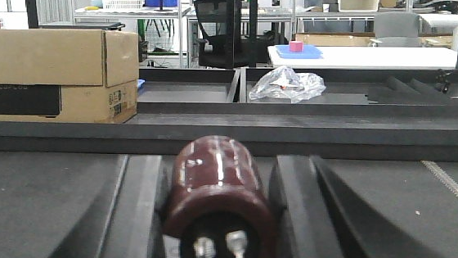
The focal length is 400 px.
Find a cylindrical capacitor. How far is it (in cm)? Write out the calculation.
Location: (221, 221)
Edges: (167, 210), (269, 210)
Span in the image = 269 − 167 = 102 px
Real span ≈ 2.3 cm
Depth = focal length × real span / span in the image = 400 × 2.3 / 102 = 9.0 cm
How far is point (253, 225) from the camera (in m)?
0.091
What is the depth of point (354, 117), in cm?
111.9
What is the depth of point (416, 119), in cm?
111.2
